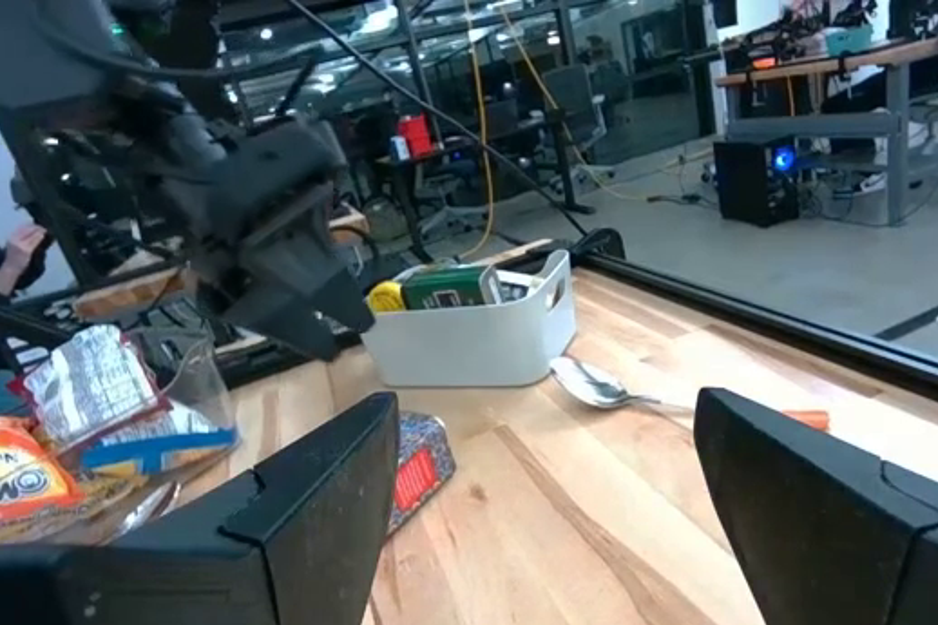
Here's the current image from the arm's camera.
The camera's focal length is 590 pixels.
Tell me the sideways offset of the spoon near 589,383 relative to the end effector. Answer in centimetres. 5.7 cm to the right.
The distance from the gripper fingertips to the white bin near 480,345 is what (centimetres)? 40.9 cm.
What's the depth to the spoon near 589,383 (centimetres)? 47.2 cm.
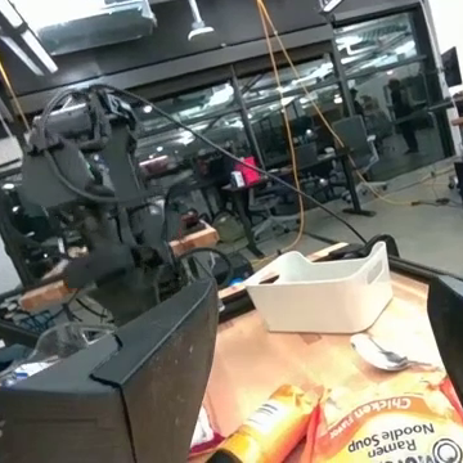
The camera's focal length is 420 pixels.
Tell me the sideways offset of the yellow food packet near 399,423 relative to the end effector. Answer in centimetres. 7.1 cm to the right.
The distance from the gripper fingertips to the white bin near 327,296 is what (centimetres)? 44.4 cm.
What's the depth to the yellow food packet near 399,423 (centimetres)? 31.7 cm.
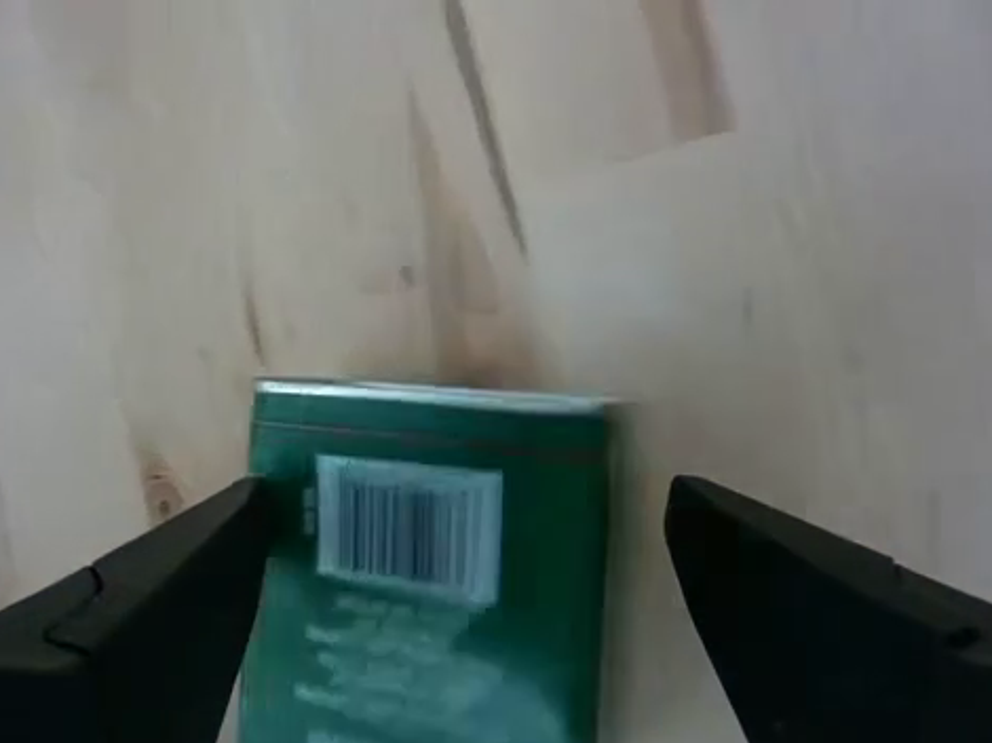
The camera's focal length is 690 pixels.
Tell me the sideways offset of the small green box near 423,655 relative to the end effector. Answer in centimetres. 0.8 cm to the left.
What's the depth to the small green box near 423,655 (centimetres)? 10.1 cm.
